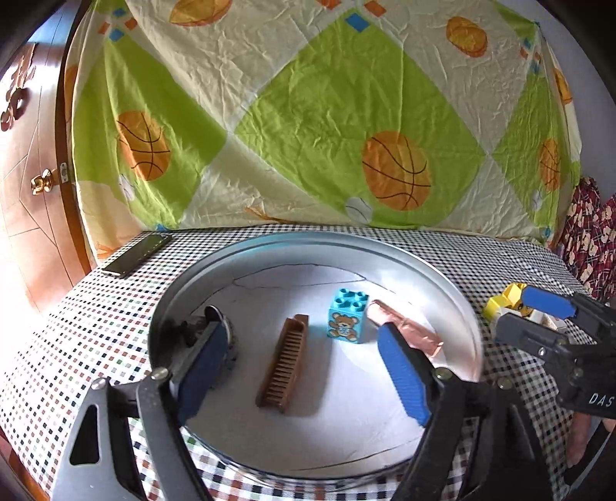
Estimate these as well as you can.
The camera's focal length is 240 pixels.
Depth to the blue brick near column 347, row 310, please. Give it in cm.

Roughly 19.8 centimeters.

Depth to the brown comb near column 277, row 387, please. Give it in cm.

Roughly 16.0 centimeters.

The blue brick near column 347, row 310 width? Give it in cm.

Roughly 3.2 centimeters.

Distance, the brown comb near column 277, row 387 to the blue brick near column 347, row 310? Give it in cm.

Roughly 8.7 centimeters.

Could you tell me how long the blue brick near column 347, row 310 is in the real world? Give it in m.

Roughly 0.046 meters.

